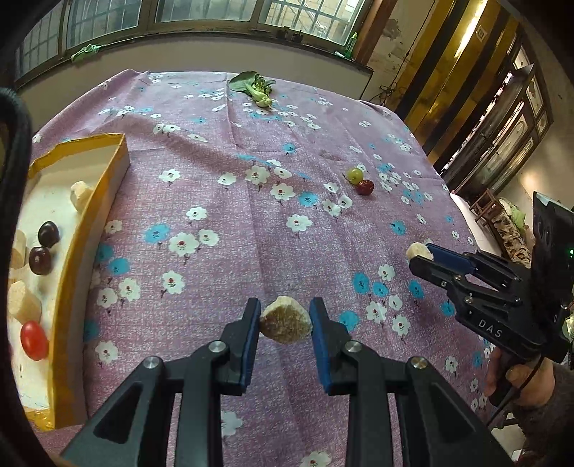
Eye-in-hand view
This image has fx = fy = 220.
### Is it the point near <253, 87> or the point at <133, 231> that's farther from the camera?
the point near <253, 87>

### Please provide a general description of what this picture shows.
The picture shows black robotic grippers over a table covered with a purple floral cloth, with a yellow-edged container of assorted items on the left, a few small items on the cloth, and a person's hand at the lower right.

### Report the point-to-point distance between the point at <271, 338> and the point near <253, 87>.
491 millimeters

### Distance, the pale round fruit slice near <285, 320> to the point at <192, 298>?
88 millimeters

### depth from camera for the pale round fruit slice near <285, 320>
107 millimeters

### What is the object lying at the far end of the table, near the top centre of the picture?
It is a bunch of leafy greens.

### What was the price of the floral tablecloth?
The photo does not show its price.

